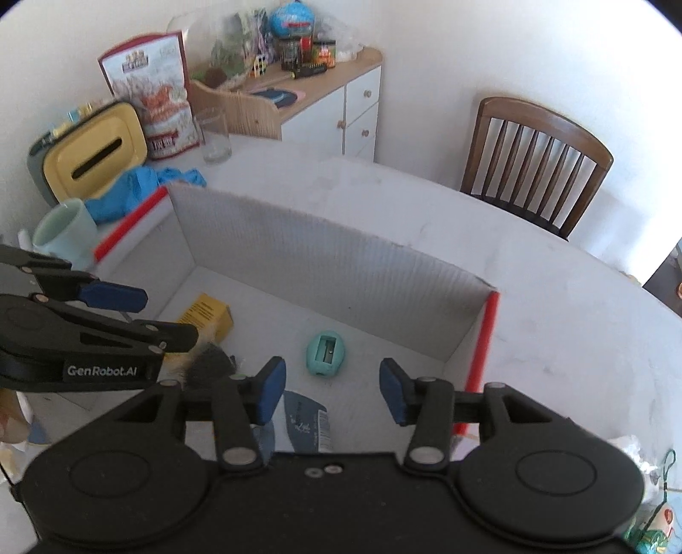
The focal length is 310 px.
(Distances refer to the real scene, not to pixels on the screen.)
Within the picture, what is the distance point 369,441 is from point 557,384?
0.19 m

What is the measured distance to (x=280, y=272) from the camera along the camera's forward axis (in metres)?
0.27

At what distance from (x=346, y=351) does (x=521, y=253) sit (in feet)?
0.83

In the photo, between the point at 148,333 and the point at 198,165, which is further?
the point at 198,165

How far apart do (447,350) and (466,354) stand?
0.06 metres

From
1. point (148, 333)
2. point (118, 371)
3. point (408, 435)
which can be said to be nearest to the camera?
point (118, 371)

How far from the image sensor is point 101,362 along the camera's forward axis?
0.09 m

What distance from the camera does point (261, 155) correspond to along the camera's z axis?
46.3 cm

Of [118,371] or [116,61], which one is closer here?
[118,371]

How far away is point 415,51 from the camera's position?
749 millimetres

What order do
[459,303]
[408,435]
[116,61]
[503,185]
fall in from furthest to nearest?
[503,185]
[116,61]
[408,435]
[459,303]

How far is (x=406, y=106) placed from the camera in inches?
36.03

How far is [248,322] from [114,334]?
174 mm

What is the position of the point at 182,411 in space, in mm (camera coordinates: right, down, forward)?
(-42, 34, 77)

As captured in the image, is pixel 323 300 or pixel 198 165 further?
pixel 198 165

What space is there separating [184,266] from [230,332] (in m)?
0.09

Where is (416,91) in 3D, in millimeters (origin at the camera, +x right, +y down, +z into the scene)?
(266, -644, 857)

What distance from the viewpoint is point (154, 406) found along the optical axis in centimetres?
7.7

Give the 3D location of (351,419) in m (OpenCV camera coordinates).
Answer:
(0.014, 0.100, 0.233)

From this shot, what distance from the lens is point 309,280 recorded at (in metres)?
0.26

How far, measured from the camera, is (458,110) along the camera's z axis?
2.764 ft

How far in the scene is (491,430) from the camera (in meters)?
0.07

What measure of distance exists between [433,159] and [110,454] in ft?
3.83
